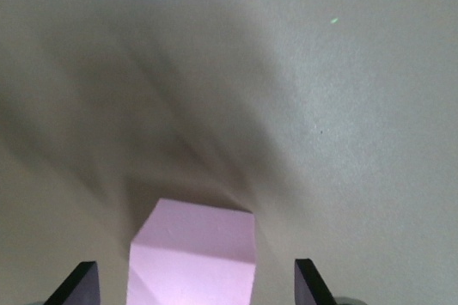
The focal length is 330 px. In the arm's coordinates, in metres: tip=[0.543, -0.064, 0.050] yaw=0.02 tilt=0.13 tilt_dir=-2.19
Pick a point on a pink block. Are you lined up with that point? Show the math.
Pink block: at (191, 278)
Going straight down, the gripper lands at: (197, 264)
Offset right in the image ≈ -0.002 m
Offset up in the image ≈ -0.005 m
Image right, in the arm's axes = (cos(yaw), sin(yaw)) = (cos(0.02), sin(0.02)) = (1.000, 0.020)
Image up, in the arm's axes = (-sin(yaw), cos(yaw)) = (-0.020, 1.000)
Move = offset right · image right + offset up · image up = -0.002 · (1.000, 0.020) + (-0.005) · (-0.020, 1.000) = (-0.002, -0.005) m
Goal = tip + move = (0.543, -0.064) + (-0.002, -0.005) = (0.541, -0.069) m
Distance to move = √((-0.002)² + (-0.005)²) = 0.005 m
Lined up (within 0.02 m)? 0.005 < 0.02, so yes
